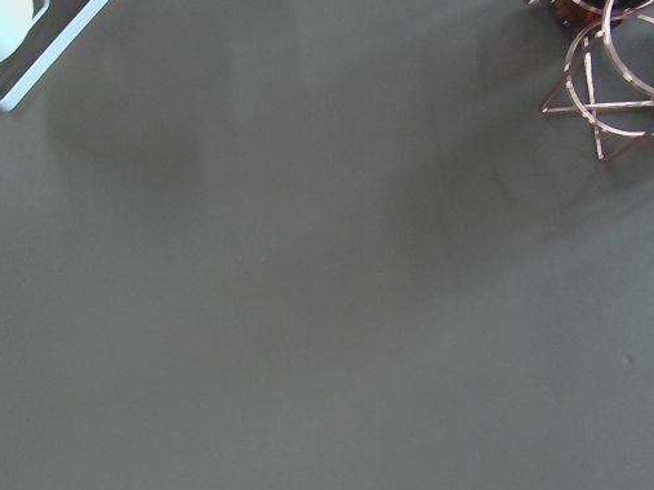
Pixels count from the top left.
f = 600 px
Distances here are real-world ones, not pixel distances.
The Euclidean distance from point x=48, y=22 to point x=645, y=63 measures 45.1 cm.
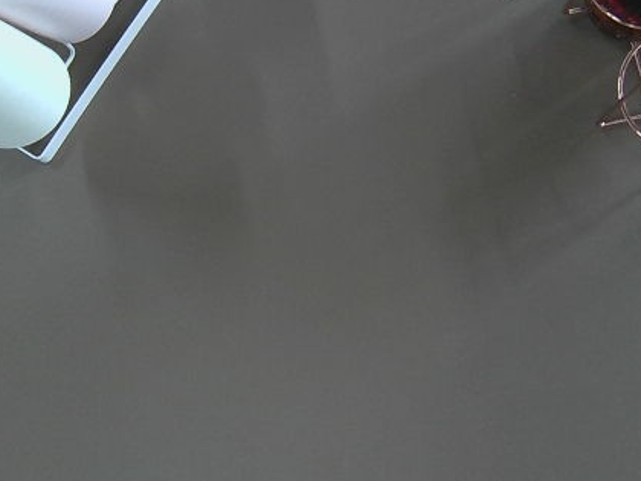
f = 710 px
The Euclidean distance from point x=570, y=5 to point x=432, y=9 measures 10.1 cm.
